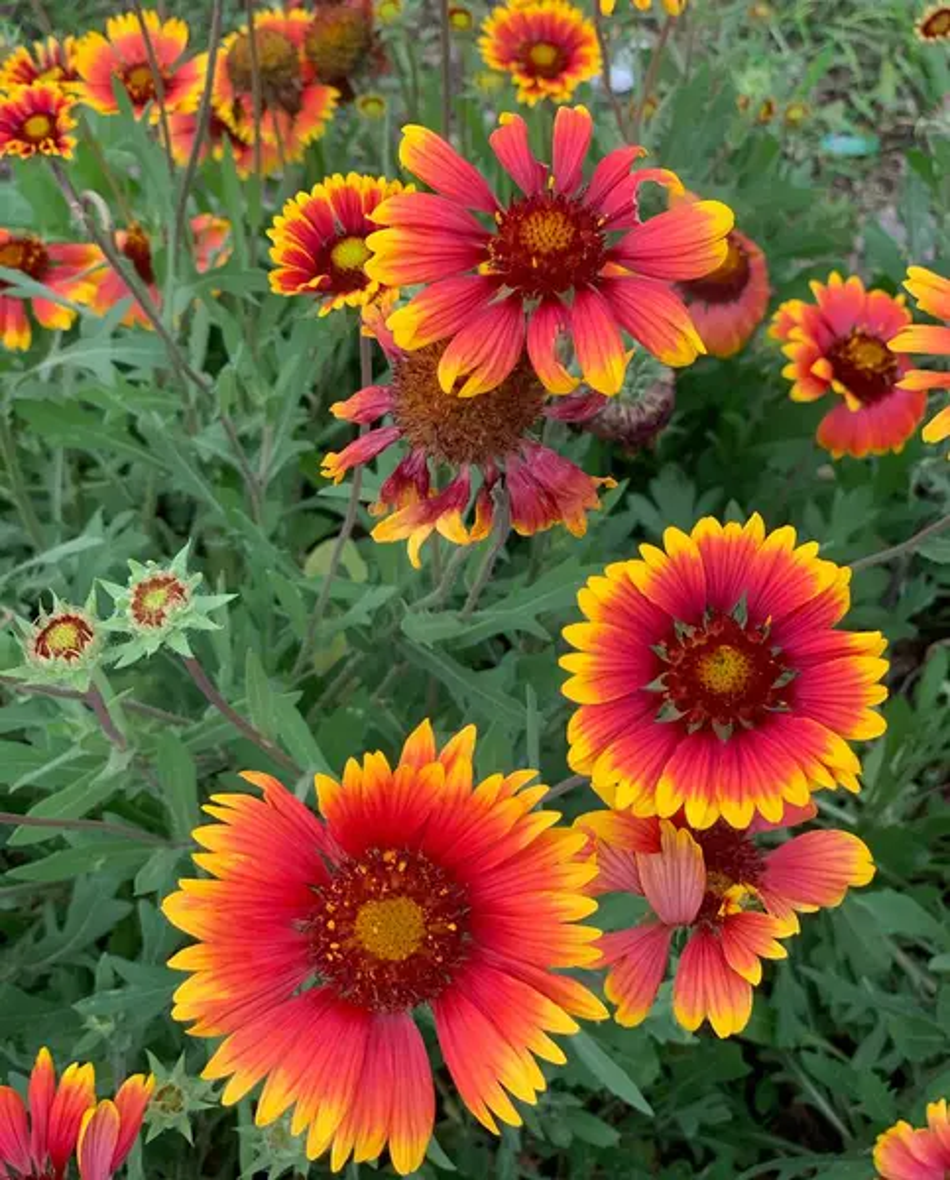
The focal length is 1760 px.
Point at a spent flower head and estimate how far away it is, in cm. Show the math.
Location: (160, 608)
Edge pixels: (113, 653), (201, 577)
Size in the image = sqrt((201 - 113)**2 + (653 - 577)**2) = 116 px
Actual size ~ 2.1 cm
Distance = focal length * actual size / size in the image = 1760 * 2.1 / 116 = 31.9 cm
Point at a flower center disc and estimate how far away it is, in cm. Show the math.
Location: (388, 931)
Edge pixels: (341, 998), (437, 866)
Size in the image = sqrt((437 - 341)**2 + (998 - 866)**2) = 163 px
Actual size ~ 2.9 cm
Distance = focal length * actual size / size in the image = 1760 * 2.9 / 163 = 31.3 cm
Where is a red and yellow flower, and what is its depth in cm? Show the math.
Location: (384, 946)
Edge pixels: (195, 1033), (585, 840)
Size in the image = sqrt((585 - 195)**2 + (1033 - 840)**2) = 435 px
Actual size ~ 7.6 cm
Distance = focal length * actual size / size in the image = 1760 * 7.6 / 435 = 30.7 cm
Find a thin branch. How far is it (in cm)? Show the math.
Location: (343, 530)
Edge pixels: (296, 675), (366, 337)
Size in the image = sqrt((366 - 296)**2 + (675 - 337)**2) = 345 px
Actual size ~ 7.5 cm
Distance = focal length * actual size / size in the image = 1760 * 7.5 / 345 = 38.3 cm
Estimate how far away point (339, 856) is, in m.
0.316
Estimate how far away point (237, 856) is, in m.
0.301
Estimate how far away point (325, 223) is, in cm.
37.9
